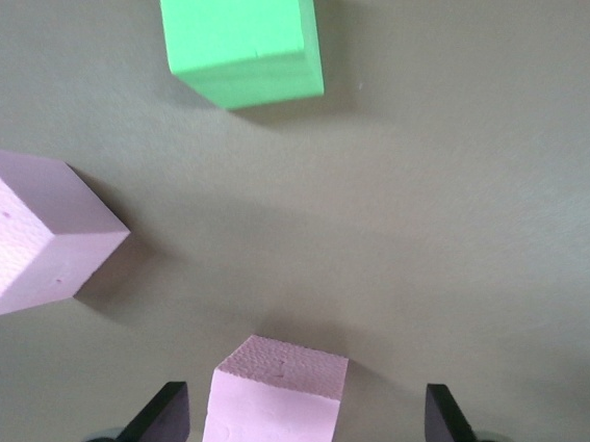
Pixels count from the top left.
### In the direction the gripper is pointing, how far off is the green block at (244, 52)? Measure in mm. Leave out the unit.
14

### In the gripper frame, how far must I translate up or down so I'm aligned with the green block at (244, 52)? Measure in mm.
up: 145

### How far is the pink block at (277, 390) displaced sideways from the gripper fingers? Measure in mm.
left: 14

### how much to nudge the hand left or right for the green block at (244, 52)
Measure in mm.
left: 26

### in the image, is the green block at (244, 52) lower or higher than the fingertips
higher

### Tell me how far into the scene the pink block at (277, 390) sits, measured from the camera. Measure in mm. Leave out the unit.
182

